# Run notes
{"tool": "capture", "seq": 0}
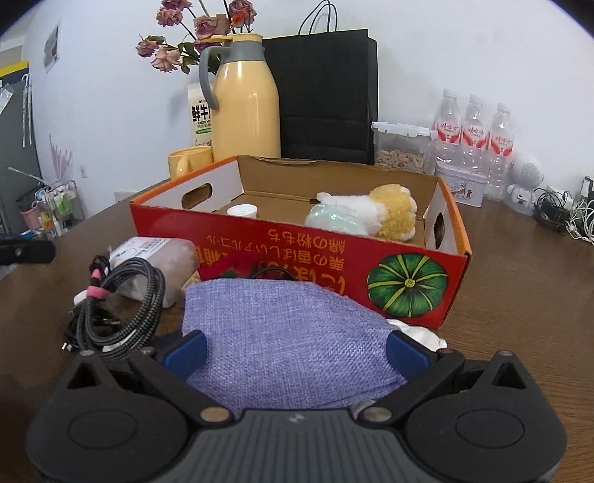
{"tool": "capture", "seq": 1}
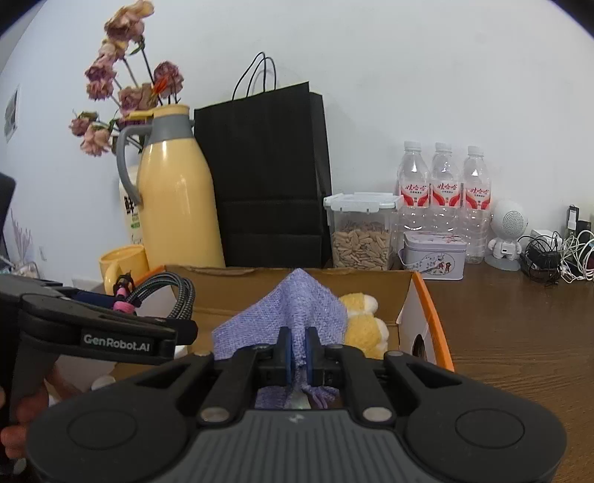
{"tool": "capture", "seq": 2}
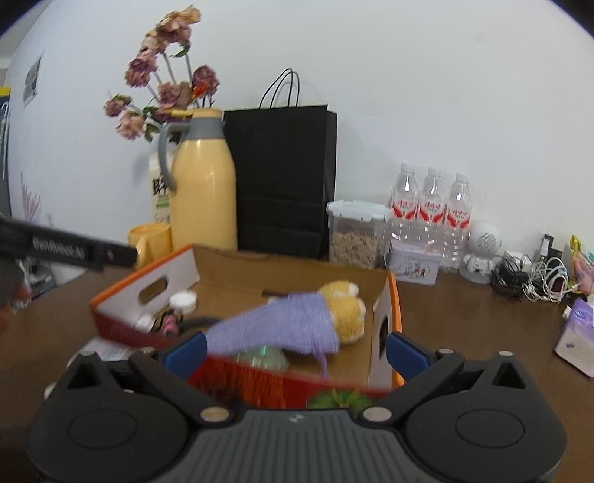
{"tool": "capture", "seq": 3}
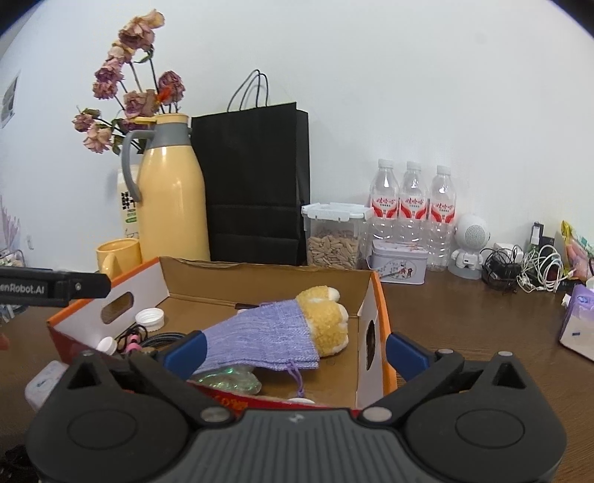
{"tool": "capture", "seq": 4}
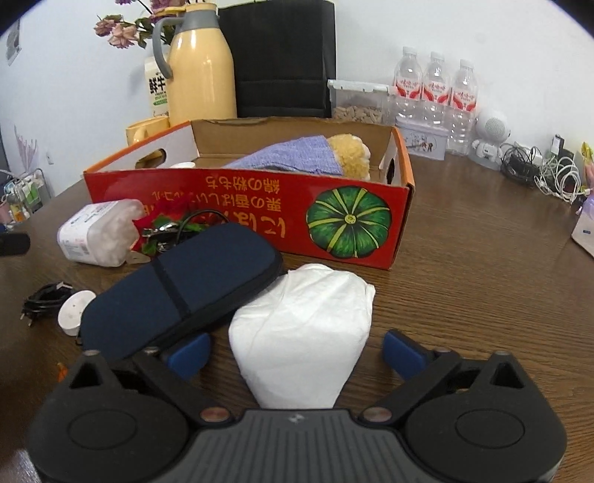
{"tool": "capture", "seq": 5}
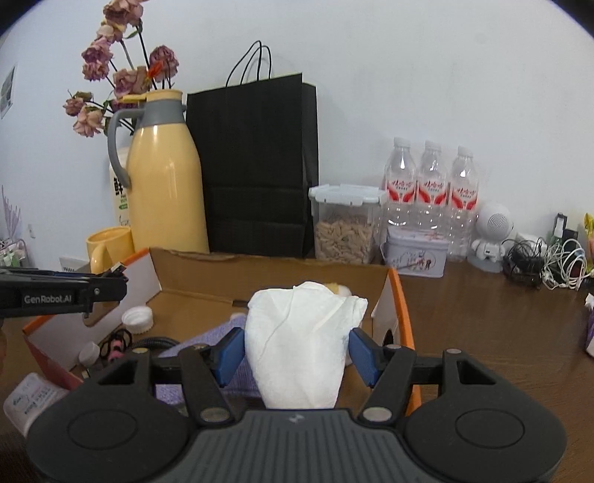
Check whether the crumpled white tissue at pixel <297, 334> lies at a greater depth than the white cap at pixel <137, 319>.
No.
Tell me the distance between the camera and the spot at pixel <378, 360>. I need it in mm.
95
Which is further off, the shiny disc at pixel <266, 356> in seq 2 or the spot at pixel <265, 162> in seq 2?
spot at pixel <265, 162> in seq 2
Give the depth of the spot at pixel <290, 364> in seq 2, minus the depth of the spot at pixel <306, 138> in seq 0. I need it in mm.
-256
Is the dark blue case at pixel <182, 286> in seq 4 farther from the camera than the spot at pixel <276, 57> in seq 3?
No.
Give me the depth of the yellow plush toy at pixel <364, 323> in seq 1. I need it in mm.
217
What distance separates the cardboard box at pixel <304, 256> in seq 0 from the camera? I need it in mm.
207
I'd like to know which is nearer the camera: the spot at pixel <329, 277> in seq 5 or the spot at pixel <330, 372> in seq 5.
spot at pixel <330, 372> in seq 5
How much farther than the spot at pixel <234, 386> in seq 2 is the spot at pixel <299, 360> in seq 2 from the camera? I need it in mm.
85
